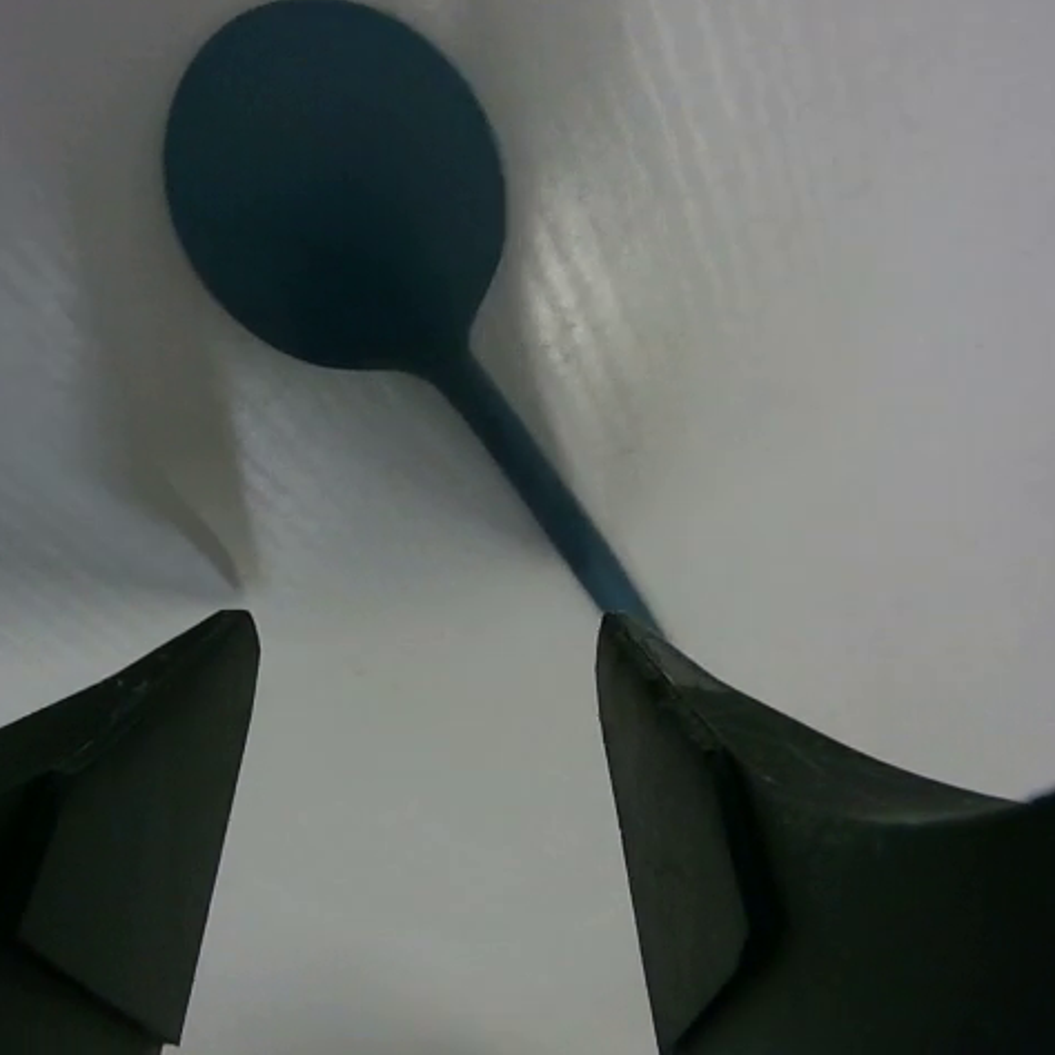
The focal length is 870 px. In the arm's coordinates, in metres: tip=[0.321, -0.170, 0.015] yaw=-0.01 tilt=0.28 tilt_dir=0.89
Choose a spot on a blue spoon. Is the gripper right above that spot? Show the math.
Blue spoon: pixel (332, 170)
Where the gripper would land: (406, 560)
Error right in the image ≈ -0.008 m
Error up in the image ≈ 0.073 m
Image right, in the arm's axes = (cos(yaw), sin(yaw)) = (cos(-0.01), sin(-0.01)) = (1.000, -0.010)
Image up, in the arm's axes = (-sin(yaw), cos(yaw)) = (0.010, 1.000)
Move = error right × image right + error up × image up = -0.008 × (1.000, -0.010) + 0.073 × (0.010, 1.000) = (-0.007, 0.073) m
Target = tip + move = (0.321, -0.170) + (-0.007, 0.073) = (0.314, -0.097) m
Distance to move = √((-0.007)² + 0.073²) = 0.073 m
Lined up (within 0.02 m)? 0.073 ≥ 0.02, so no
